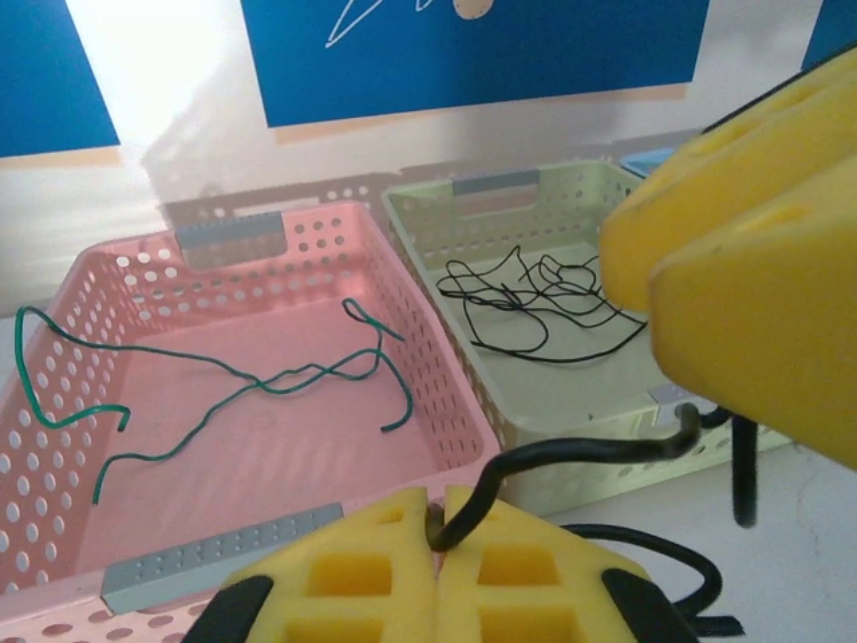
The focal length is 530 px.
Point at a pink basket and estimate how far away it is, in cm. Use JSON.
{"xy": [311, 452], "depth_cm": 31.5}
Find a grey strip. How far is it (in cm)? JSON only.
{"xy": [224, 231], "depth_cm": 40.2}
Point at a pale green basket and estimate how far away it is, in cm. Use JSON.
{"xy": [549, 208], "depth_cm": 48.1}
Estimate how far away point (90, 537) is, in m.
0.27
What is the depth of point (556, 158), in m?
0.54
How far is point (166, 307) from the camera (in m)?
0.41
